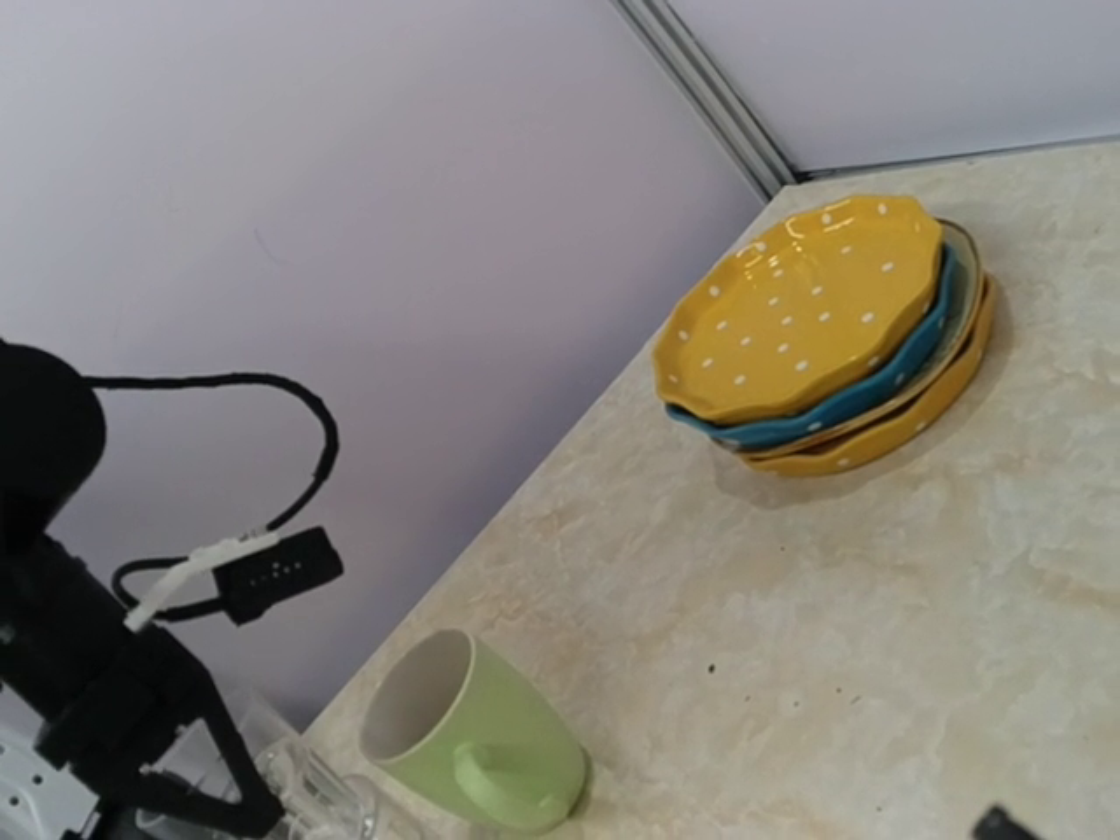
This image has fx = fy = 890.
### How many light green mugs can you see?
There is one light green mug.

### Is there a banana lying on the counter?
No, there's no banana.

### From where this photo was taken, how far away is the mug at column 482, row 735? Round it.
40 centimetres

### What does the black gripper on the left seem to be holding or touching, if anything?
Possibly some clear glassware

### Before I pick it up, is the mug at column 482, row 735 wider than 4 centimetres? Reply YES or NO.
YES

